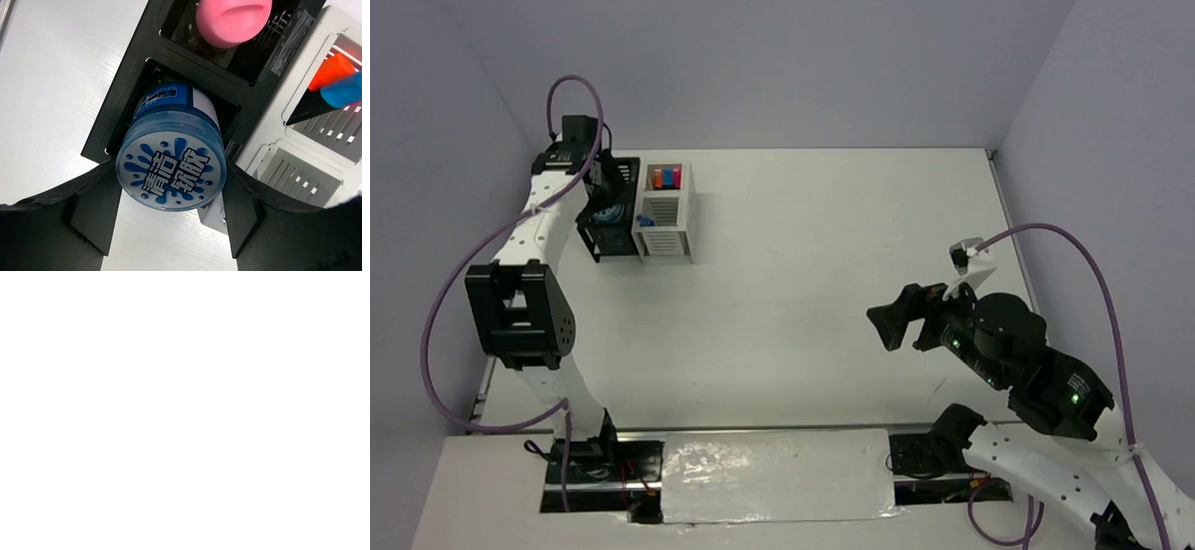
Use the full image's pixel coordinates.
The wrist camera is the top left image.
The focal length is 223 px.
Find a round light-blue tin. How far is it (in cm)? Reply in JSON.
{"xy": [170, 170], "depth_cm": 11.8}
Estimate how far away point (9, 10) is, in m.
0.25
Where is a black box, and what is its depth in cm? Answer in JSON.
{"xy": [121, 96], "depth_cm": 15.5}
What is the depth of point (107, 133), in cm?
16.0
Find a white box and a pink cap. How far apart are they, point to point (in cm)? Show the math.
White box: at (294, 170), depth ≈ 23.9 cm
Pink cap: at (232, 19), depth ≈ 12.5 cm
Gap across the image ≈ 13.9 cm
Depth gap = 23.9 − 12.5 = 11.4 cm
Distance = √(gap across the image² + depth gap²) = √(13.9² + 11.4²) = 18.0 cm
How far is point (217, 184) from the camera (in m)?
0.12
